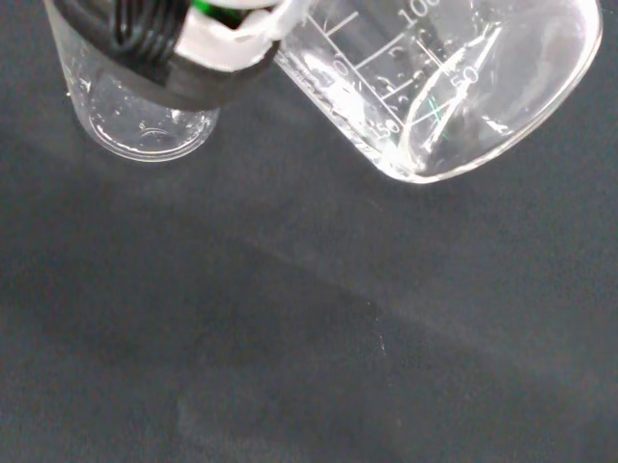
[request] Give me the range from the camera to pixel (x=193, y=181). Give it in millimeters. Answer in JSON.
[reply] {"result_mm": 262}
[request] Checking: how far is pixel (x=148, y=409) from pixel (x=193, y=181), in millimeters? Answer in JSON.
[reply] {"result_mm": 97}
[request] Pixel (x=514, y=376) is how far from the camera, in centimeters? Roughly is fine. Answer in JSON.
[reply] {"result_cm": 27}
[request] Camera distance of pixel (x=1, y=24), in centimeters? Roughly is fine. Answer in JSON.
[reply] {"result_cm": 26}
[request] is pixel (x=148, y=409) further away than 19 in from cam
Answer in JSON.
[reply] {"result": false}
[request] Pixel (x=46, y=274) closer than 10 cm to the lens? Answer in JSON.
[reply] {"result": false}
